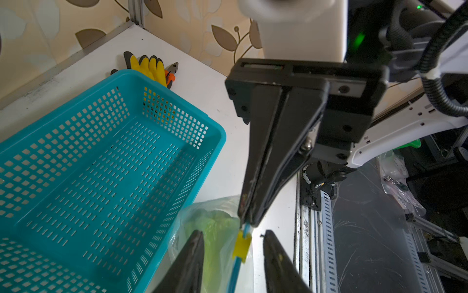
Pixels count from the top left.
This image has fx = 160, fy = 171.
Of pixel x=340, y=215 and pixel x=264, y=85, pixel x=340, y=215 is lower.
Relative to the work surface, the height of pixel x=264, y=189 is 31.1 centimeters.
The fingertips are 29.4 centimeters off the work surface.
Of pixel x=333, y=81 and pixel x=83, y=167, pixel x=83, y=167 is lower.
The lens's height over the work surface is 39.5 centimeters.
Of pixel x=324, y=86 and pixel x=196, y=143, pixel x=196, y=143 is lower.
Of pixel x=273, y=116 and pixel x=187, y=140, pixel x=187, y=140 is lower.
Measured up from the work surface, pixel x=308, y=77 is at 34.6 centimeters.
